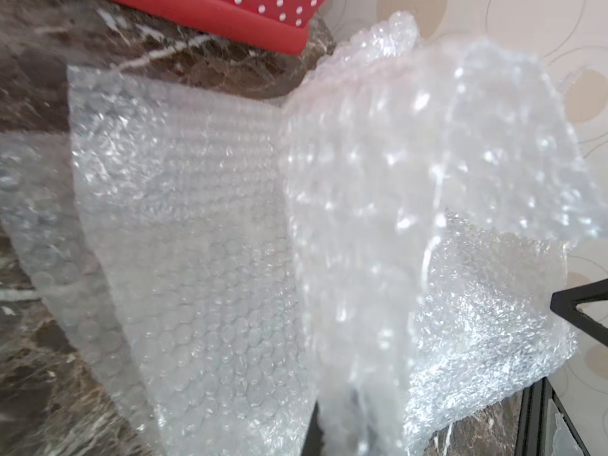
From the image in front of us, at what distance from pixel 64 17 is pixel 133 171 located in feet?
0.372

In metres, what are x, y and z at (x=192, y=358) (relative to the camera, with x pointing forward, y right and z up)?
(0.196, -0.061, -0.068)

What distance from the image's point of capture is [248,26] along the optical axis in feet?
0.982

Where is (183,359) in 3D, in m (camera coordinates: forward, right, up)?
(0.193, -0.065, -0.067)

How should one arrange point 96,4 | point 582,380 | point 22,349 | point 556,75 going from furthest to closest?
point 582,380
point 556,75
point 96,4
point 22,349

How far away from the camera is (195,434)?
0.609 feet

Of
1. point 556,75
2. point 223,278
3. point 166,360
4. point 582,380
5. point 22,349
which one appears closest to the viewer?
point 22,349

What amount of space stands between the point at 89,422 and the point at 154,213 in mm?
102

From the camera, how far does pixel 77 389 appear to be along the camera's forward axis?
170 millimetres

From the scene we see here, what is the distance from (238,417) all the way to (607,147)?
480 mm

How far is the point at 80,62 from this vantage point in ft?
0.745

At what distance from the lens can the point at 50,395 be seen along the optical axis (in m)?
0.164

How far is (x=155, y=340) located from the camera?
0.190 metres

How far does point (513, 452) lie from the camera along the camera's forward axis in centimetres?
37.6

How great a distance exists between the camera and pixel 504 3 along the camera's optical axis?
0.383 metres

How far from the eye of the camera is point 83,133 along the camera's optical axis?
0.205m

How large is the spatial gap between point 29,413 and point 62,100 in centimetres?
15.7

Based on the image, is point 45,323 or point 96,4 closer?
point 45,323

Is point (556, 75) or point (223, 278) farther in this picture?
point (556, 75)

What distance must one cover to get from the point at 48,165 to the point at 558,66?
50.2 centimetres

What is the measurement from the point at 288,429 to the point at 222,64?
10.89 inches

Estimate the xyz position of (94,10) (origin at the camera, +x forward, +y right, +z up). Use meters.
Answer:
(0.246, -0.144, 0.142)

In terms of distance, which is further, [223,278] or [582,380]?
[582,380]
